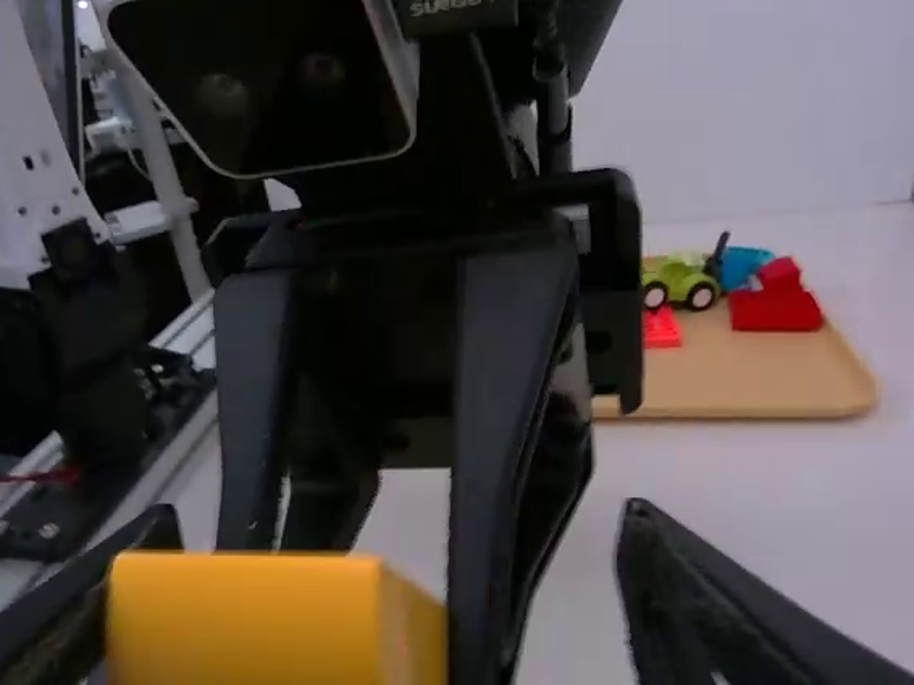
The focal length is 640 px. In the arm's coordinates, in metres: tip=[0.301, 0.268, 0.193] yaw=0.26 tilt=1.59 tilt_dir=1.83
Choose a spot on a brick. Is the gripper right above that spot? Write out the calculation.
Brick: at (260, 619)
Spot straight below the gripper: below the picture
Gap right in the picture ~ -0.014 m
Gap up in the picture ~ -0.024 m, ignoring height (the point only appears above the landing spot because of the viewpoint)
Picture right, in the arm's axes = (cos(yaw), sin(yaw)) = (cos(0.26), sin(0.26)) = (0.966, 0.257)
Picture up, in the arm's axes = (-sin(yaw), cos(yaw)) = (-0.257, 0.966)
Move = gap right * picture right + gap up * picture up = -0.014 * (0.966, 0.257) + (-0.024) * (-0.257, 0.966) = (-0.007, -0.027) m
New position = tip + move = (0.301, 0.268) + (-0.007, -0.027) = (0.294, 0.241) m
Length of the move = sqrt((-0.007)**2 + (-0.027)**2) = 0.028 m
Lined up (within 0.02 m)? 0.028 >= 0.02, so no
